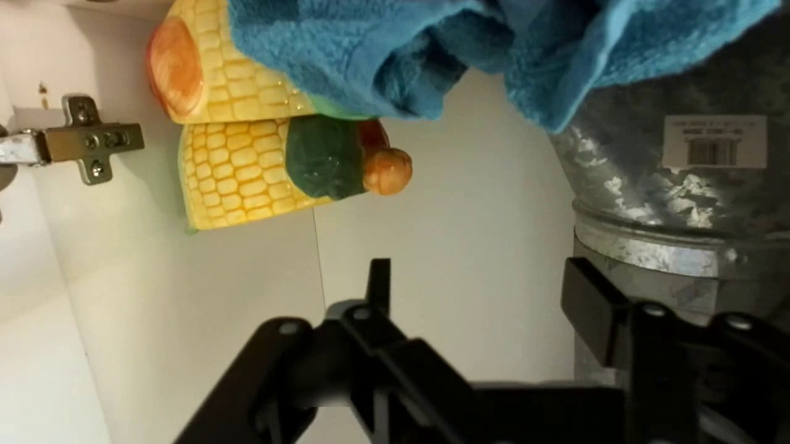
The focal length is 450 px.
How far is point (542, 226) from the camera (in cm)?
43.2
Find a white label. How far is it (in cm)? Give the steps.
Location: (708, 140)
Opposite edges: (715, 115), (715, 167)
Apparent span = 167 - 115 = 52 px
Physical span: about 3.1 cm
Depth = focal length * physical span / apparent span = 450 * 3.1 / 52 = 26.8 cm
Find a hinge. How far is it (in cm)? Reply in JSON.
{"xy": [86, 140], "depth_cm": 24.3}
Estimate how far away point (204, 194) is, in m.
0.242
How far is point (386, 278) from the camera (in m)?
0.144
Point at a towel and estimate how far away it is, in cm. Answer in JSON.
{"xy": [476, 32], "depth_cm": 15.1}
